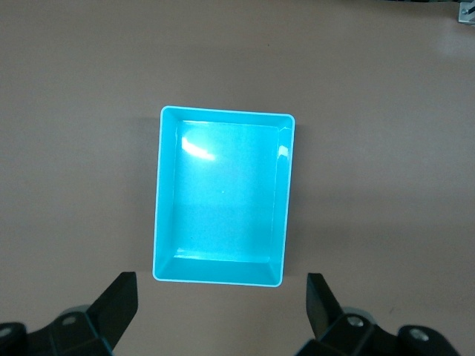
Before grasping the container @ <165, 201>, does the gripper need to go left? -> Yep
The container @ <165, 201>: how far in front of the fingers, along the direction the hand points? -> Approx. 40.3cm.
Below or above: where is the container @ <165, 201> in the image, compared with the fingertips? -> Above.
